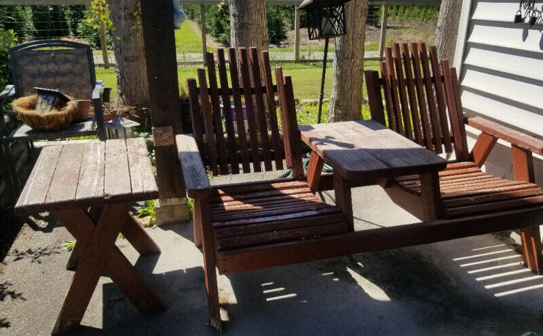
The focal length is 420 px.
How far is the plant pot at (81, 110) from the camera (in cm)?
376.6
